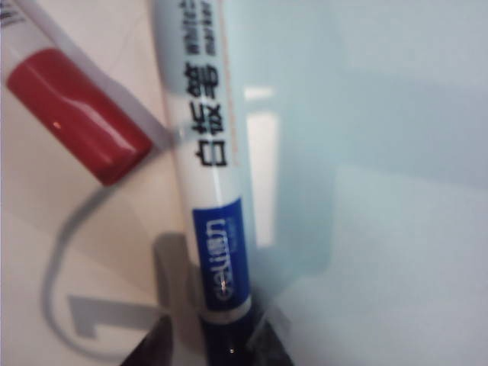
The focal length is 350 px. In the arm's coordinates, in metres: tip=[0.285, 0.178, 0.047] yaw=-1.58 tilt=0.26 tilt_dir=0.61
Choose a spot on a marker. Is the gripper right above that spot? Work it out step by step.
Marker: pixel (188, 26)
Spot straight below the gripper: (215, 316)
Gap right in the picture ≈ -0.004 m
Gap up in the picture ≈ 0.074 m
Picture right, in the arm's axes = (cos(yaw), sin(yaw)) = (cos(-1.58), sin(-1.58)) = (-0.009, -1.000)
Picture up, in the arm's axes = (-sin(yaw), cos(yaw)) = (1.000, -0.009)
Move = gap right · picture right + gap up · picture up = -0.004 · (-0.009, -1.000) + 0.074 · (1.000, -0.009) = (0.074, 0.003) m
Goal = tip + move = (0.285, 0.178) + (0.074, 0.003) = (0.359, 0.181) m
Distance to move = √(0.074² + 0.003²) = 0.074 m
Lined up (within 0.02 m)? 0.074 ≥ 0.02, so no
